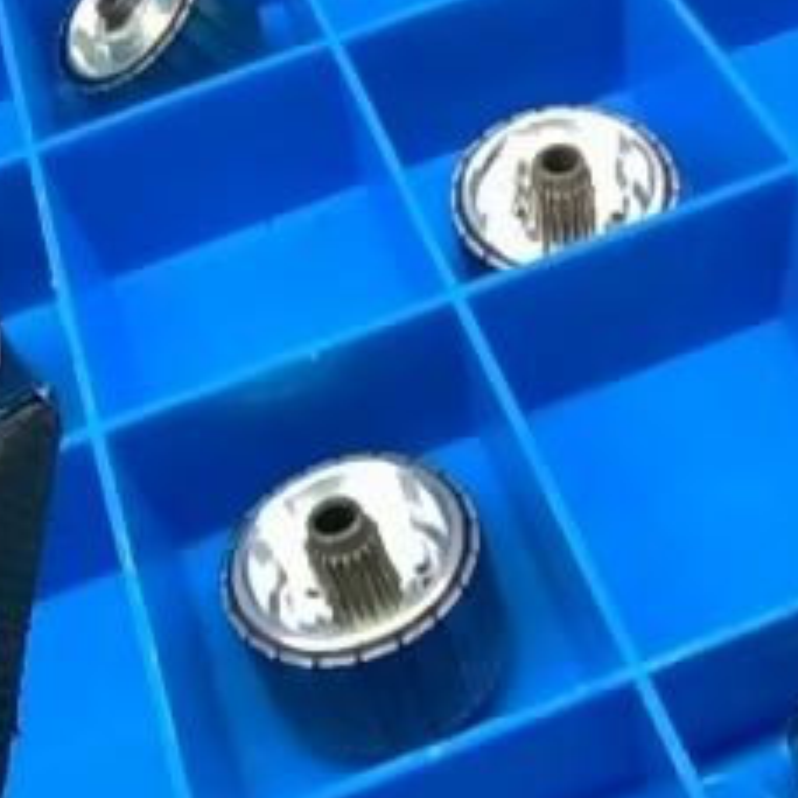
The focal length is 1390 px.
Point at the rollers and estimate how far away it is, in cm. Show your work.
Location: (358, 575)
Endpoints: (257, 662), (486, 547)
Apparent size = √((486 - 257)² + (662 - 547)²) = 256 px
Actual size ≈ 3.1 cm
Distance = focal length · actual size / apparent size = 1390 · 3.1 / 256 = 16.8 cm
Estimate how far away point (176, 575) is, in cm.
19.1
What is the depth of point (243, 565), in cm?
17.9
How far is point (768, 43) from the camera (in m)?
0.248
